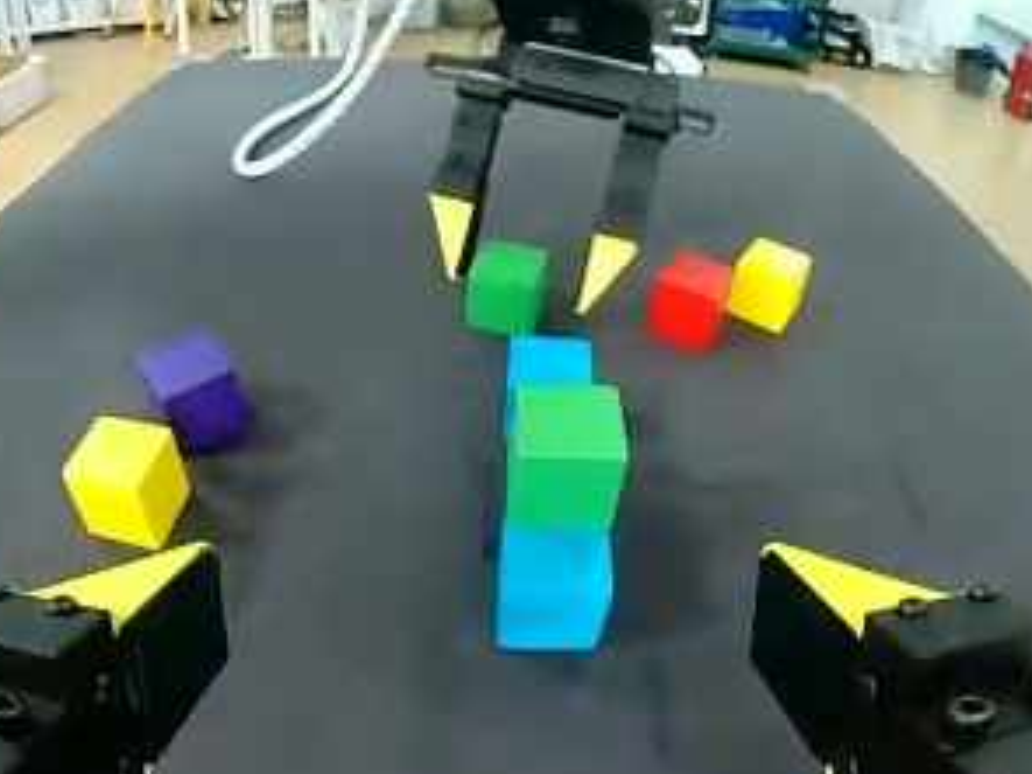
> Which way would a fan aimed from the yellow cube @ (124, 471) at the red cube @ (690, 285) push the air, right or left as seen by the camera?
right
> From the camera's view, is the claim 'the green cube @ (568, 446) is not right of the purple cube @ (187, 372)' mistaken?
yes
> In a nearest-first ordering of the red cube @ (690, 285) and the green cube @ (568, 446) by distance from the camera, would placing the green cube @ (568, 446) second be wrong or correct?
wrong
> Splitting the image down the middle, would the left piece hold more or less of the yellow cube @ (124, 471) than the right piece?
more
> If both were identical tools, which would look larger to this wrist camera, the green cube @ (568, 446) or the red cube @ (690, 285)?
the green cube
